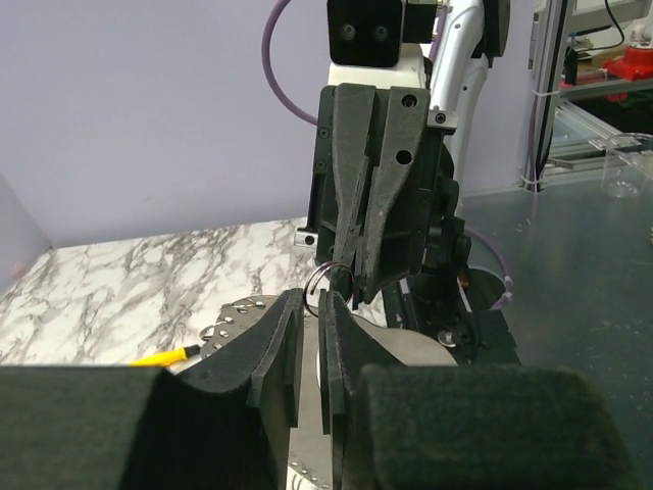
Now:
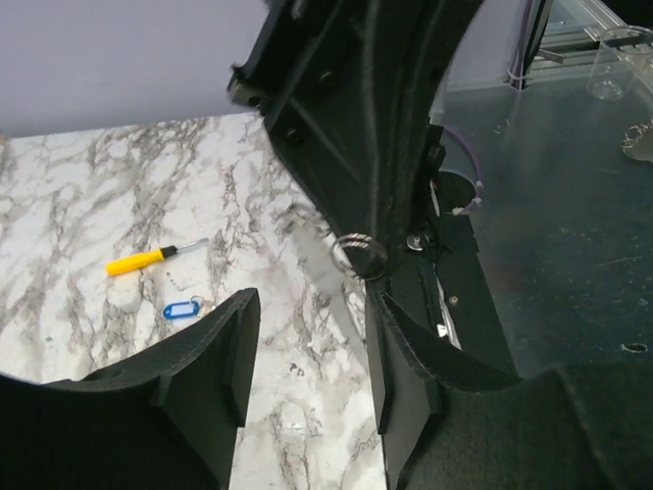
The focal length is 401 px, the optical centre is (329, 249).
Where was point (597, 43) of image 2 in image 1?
[603, 151]
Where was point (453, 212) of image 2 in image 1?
[486, 309]
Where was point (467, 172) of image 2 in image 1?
[494, 268]
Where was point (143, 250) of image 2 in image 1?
[166, 350]
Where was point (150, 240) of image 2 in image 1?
[174, 340]
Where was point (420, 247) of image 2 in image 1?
[453, 343]
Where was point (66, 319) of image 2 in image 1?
hidden
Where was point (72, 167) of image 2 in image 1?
[109, 272]
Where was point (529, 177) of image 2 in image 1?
[558, 271]
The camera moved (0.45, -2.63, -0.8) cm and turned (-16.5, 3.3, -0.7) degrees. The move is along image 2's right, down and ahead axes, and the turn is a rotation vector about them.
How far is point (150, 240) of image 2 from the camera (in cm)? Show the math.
Same point in image 1: (174, 340)
Lens distortion: small
Corrected for the turn = (174, 340) rotated by (16.5, -3.3, 0.7) degrees = (150, 222)
Parallax in y = 222 - 240 = -18 px
Pixels from centre = 222 - 249 = -27 px
Depth = (focal length * move down - pixels from centre * move ahead) / parallax = (401 * (-2.63) - (-27) * (-0.8)) / (-18) = (-1054.63 - 21.6) / (-18) = -1076.23 / (-18) = 59.8 cm
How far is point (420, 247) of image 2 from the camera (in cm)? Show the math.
Same point in image 1: (453, 343)
Lens distortion: small
Corrected for the turn = (453, 343) rotated by (16.5, -3.3, 0.7) degrees = (425, 227)
Parallax in y = 227 - 247 = -20 px
Pixels from centre = 227 - 249 = -22 px
Depth = (focal length * move down - pixels from centre * move ahead) / parallax = (401 * (-2.63) - (-22) * (-0.8)) / (-20) = (-1054.63 - 17.6) / (-20) = -1072.23 / (-20) = 53.6 cm
